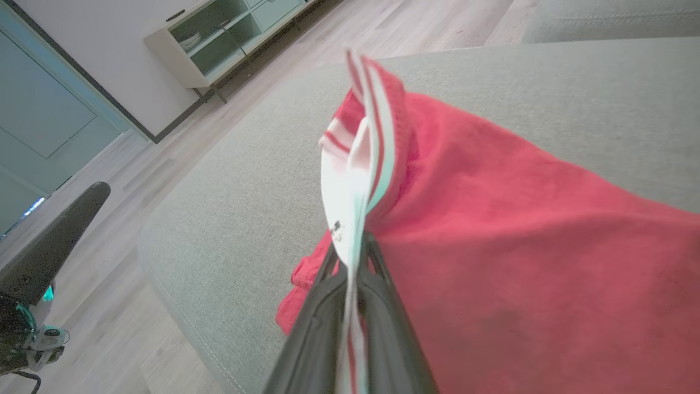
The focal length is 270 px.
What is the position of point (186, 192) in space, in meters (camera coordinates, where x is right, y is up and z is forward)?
(-0.262, 0.041, 0.426)

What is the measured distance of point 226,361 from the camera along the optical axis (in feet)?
0.760

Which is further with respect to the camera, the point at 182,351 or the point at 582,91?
the point at 182,351

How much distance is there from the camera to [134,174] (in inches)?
67.48

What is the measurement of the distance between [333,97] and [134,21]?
197.7 centimetres

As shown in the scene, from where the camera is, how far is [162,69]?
5.639 feet

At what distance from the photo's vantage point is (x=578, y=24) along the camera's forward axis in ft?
1.211

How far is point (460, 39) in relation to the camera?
3.707ft

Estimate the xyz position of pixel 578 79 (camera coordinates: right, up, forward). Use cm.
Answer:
(20.3, 12.4, 23.0)

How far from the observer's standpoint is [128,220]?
54.14 inches

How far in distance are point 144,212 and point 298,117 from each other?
4.492 ft

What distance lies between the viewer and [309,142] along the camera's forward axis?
341 millimetres

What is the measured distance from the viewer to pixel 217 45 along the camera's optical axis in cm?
173.4

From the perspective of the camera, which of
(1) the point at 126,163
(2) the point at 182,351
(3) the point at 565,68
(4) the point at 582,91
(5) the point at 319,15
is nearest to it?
(4) the point at 582,91

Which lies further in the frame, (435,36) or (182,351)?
(435,36)

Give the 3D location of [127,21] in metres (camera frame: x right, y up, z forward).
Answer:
(-1.319, 1.163, 1.507)

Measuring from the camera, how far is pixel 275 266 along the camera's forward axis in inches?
9.95

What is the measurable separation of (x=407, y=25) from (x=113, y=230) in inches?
75.07

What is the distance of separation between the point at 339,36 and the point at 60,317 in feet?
6.913

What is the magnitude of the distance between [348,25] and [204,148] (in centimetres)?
124.3

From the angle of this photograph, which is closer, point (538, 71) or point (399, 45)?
point (538, 71)

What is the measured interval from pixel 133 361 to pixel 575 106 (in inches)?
46.43

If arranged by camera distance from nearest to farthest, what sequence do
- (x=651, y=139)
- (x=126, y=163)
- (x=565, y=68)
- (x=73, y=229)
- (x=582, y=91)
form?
(x=651, y=139), (x=73, y=229), (x=582, y=91), (x=565, y=68), (x=126, y=163)
